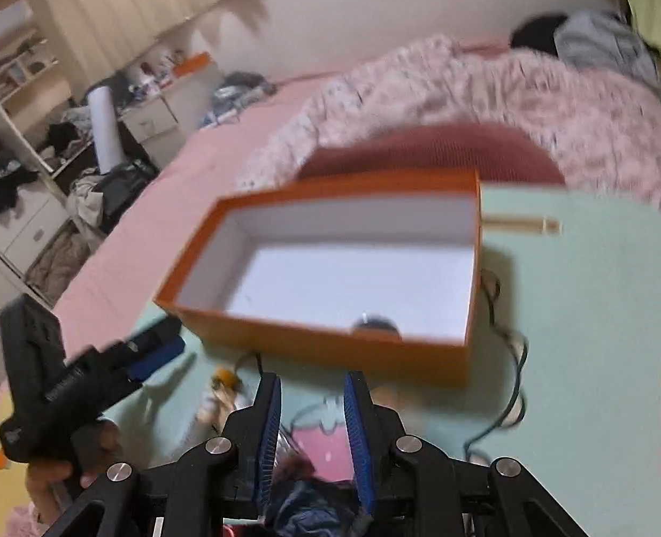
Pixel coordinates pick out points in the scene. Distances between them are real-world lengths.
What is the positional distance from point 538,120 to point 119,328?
41.60 inches

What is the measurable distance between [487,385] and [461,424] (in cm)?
3.0

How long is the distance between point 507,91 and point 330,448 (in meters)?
0.839

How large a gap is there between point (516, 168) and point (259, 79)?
57.75 inches

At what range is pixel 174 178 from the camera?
1.107 m

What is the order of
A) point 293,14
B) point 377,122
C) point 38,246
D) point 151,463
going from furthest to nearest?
point 38,246, point 293,14, point 377,122, point 151,463

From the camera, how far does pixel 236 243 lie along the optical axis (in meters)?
0.327

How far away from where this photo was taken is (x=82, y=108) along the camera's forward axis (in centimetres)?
152.9

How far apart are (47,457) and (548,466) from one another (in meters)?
0.317

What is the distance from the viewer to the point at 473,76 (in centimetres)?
66.5

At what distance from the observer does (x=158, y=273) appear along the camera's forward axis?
2.311 ft

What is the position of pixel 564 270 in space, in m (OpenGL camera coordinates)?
(0.179, 0.003, -0.206)

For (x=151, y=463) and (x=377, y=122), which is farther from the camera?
(x=377, y=122)

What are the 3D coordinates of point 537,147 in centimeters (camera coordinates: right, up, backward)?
(24.4, 14.7, -31.5)

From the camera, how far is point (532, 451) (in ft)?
0.471

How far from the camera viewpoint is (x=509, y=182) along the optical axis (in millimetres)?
285

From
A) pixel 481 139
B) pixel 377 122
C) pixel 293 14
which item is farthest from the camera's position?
pixel 293 14

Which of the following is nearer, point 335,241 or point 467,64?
point 335,241

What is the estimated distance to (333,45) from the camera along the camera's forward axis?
1197 mm

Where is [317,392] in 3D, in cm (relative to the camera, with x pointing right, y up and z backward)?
(-0.8, -8.7, -22.0)

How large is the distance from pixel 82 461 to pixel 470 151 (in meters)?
0.438

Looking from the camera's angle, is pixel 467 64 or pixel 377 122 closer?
pixel 377 122

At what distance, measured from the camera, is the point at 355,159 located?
0.351 metres
